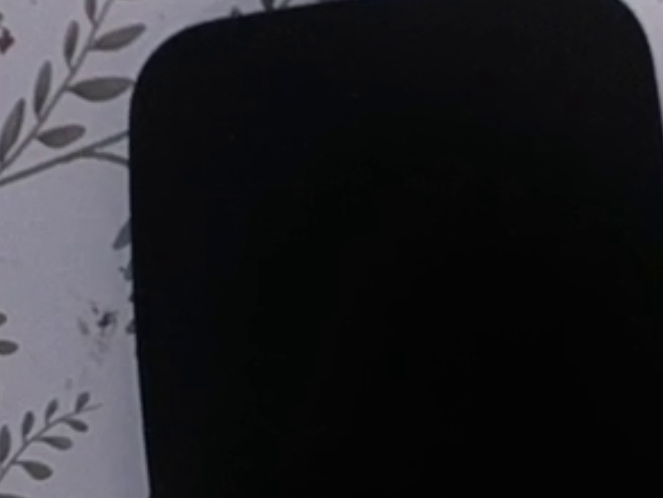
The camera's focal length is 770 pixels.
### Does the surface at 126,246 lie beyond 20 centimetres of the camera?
No.

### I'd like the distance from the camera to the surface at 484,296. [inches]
About 3.7 inches.

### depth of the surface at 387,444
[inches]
About 3.7 inches.

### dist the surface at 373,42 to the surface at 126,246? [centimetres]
About 4.6 centimetres.

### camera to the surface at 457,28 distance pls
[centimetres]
About 9.9 centimetres.

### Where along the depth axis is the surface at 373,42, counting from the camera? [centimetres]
About 10.1 centimetres.

